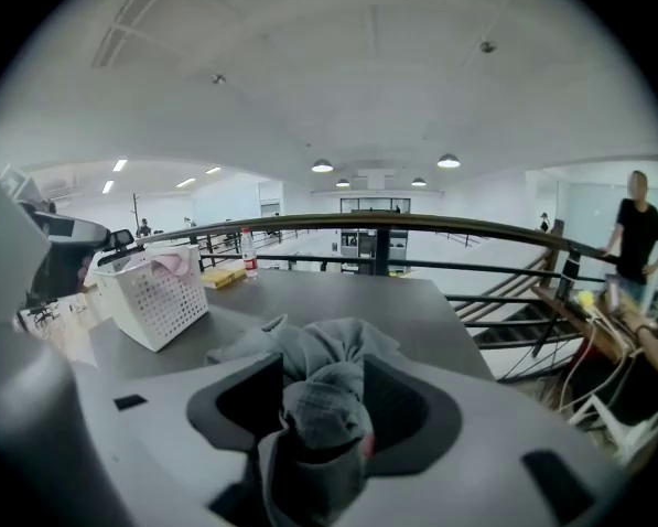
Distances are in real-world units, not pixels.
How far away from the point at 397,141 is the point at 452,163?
172.3cm

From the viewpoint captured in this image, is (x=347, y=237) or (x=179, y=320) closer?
(x=179, y=320)

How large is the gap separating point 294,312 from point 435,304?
44.5cm

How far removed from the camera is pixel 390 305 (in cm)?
48.8

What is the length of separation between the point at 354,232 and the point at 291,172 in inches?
172.89

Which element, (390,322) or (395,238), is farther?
(395,238)

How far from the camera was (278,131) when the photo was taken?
3.58 m

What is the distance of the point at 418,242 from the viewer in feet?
24.34

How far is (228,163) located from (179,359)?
3.84 metres

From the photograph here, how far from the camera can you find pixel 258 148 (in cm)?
337.6

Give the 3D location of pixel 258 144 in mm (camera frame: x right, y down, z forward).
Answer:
(-1644, -2828, 3321)

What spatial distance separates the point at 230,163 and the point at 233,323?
3794mm

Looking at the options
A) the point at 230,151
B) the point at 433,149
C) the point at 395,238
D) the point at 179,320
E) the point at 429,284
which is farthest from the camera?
the point at 395,238

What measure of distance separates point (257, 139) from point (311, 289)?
167.91 inches

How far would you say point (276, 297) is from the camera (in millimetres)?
561

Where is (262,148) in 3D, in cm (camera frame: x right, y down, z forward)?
(-159.9, -284.9, 349.4)

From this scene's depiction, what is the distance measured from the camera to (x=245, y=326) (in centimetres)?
39.7

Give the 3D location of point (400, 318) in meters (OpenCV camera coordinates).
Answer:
(0.199, 0.149, 0.426)

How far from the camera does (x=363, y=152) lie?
15.809 ft

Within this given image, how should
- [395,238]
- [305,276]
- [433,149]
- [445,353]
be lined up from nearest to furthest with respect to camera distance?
[445,353] → [305,276] → [433,149] → [395,238]

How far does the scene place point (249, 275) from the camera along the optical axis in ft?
2.44

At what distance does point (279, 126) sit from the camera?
3392 mm

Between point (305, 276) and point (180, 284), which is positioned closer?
point (180, 284)
